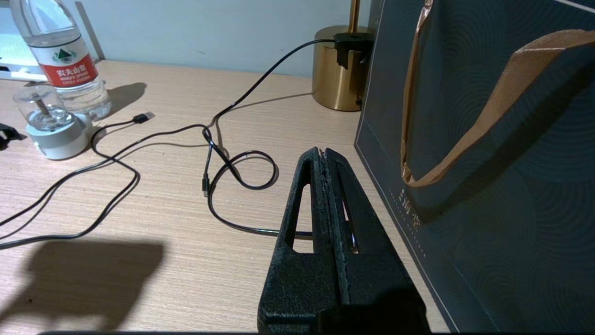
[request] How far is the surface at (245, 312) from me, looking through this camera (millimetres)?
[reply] 272 millimeters
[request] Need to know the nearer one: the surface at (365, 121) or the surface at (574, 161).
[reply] the surface at (574, 161)
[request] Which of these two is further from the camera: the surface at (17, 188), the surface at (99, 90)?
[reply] the surface at (99, 90)
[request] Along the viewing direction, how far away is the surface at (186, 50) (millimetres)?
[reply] 615 millimeters
